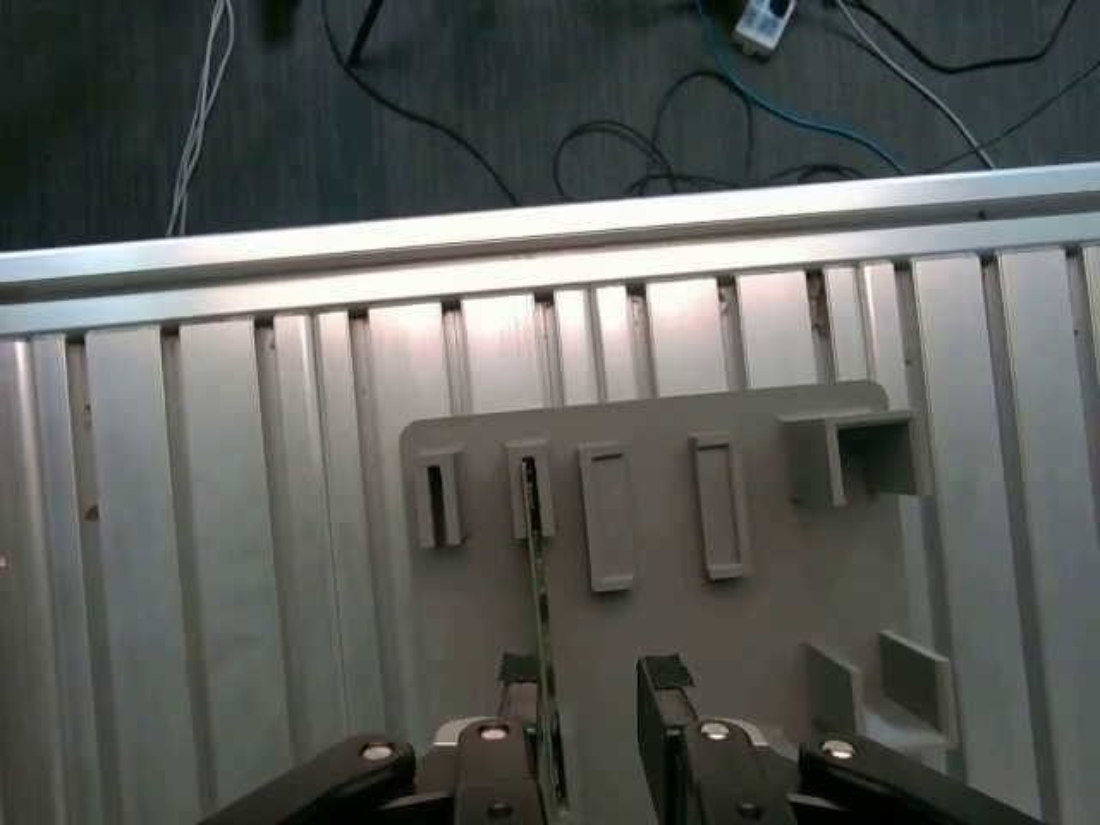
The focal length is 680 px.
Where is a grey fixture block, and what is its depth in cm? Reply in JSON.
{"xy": [872, 447], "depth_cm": 27.7}
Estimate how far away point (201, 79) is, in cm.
113.7
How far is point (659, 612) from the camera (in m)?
0.28
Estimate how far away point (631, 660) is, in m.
0.28
